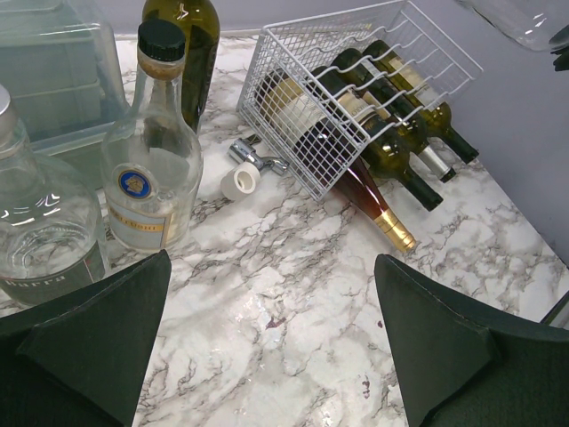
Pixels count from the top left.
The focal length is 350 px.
1. Would a line sliding down from the top of the photo reach the marble seen at 271,340 before the gold-capped bottle seen at 194,17?
No
2. Drag the gold-capped bottle seen at 194,17 horizontally toward the nearest side edge of the frame. Which of its sides is at the back, right or left?
Right
